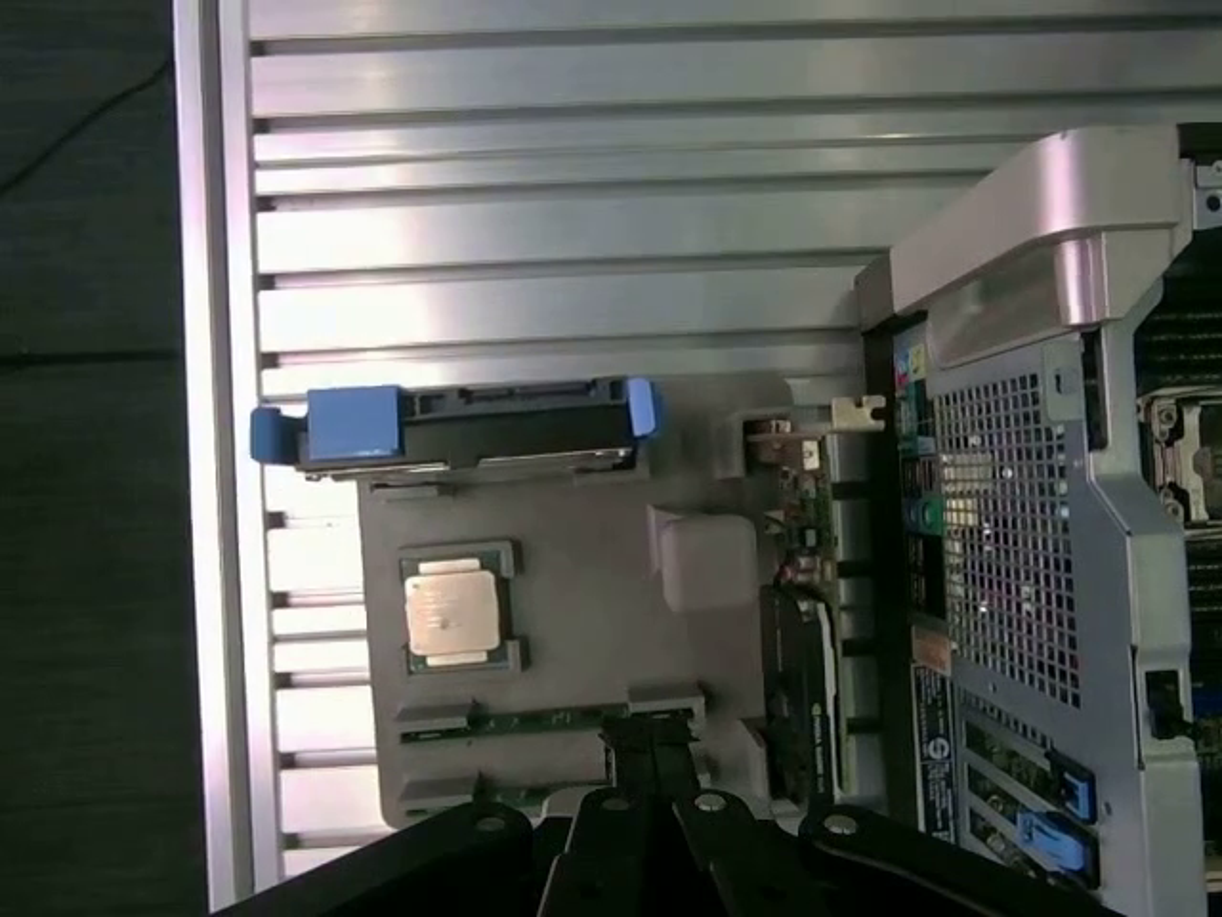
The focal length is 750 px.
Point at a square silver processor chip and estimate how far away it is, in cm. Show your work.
Location: (451, 593)
Opposite edges: (448, 560), (456, 663)
Size in the image = sqrt((456 - 448)**2 + (663 - 560)**2) = 103 px
Actual size ~ 4.8 cm
Depth = focal length * actual size / size in the image = 750 * 4.8 / 103 = 35.0 cm
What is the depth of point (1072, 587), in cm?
24.1
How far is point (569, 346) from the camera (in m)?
0.381
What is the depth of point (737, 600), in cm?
23.3
